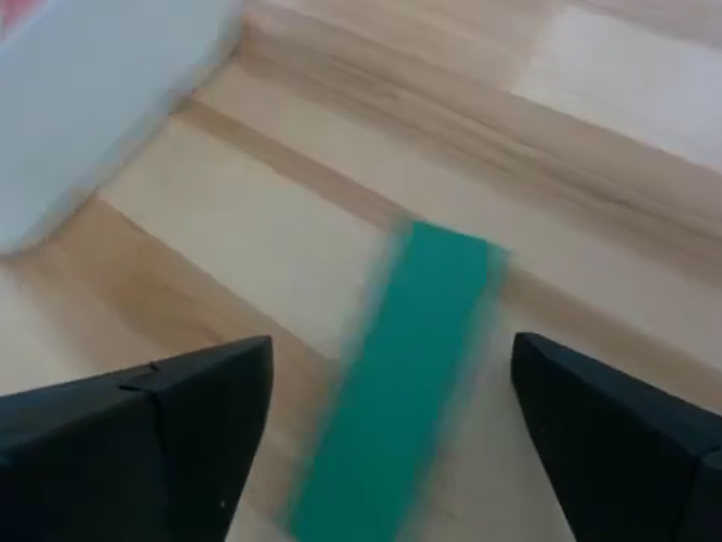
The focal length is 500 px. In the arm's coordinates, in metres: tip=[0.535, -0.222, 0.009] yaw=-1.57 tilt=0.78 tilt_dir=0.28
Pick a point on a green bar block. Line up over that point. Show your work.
Green bar block: pixel (396, 380)
Where the gripper would land: (393, 361)
Offset right in the image: about 0.001 m
Offset up in the image: about -0.005 m
Image right, in the arm's axes = (cos(yaw), sin(yaw)) = (cos(-1.57), sin(-1.57)) = (0.001, -1.000)
Image up, in the arm's axes = (-sin(yaw), cos(yaw)) = (1.000, 0.001)
Move = offset right * image right + offset up * image up = 0.001 * (0.001, -1.000) + (-0.005) * (1.000, 0.001) = (-0.005, -0.001) m
New position = tip + move = (0.535, -0.222) + (-0.005, -0.001) = (0.530, -0.223) m
Distance to move = sqrt((-0.005)^2 + (-0.001)^2) = 0.005 m
Already lined up (within 0.02 m)? 0.005 < 0.02, so yes
